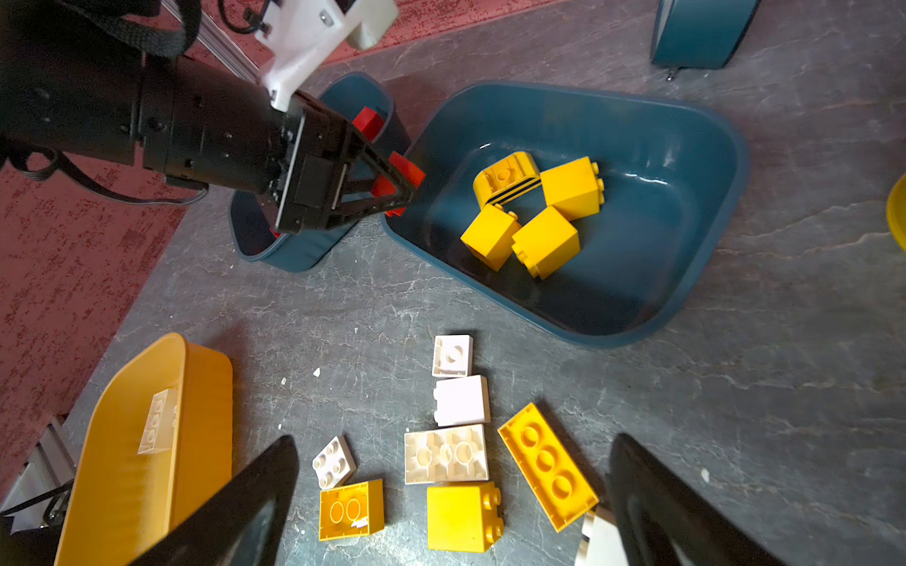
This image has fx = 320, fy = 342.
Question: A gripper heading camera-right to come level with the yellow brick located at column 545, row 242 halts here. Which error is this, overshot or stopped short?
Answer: stopped short

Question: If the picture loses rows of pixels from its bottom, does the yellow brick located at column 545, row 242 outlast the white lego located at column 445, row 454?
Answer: yes

